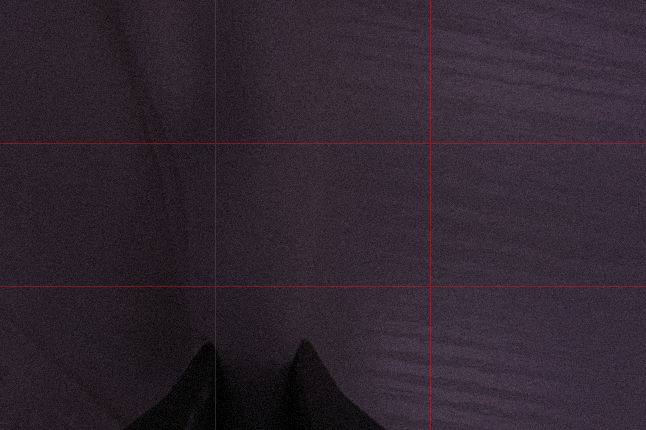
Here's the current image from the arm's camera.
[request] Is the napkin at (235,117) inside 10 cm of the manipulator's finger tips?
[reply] yes
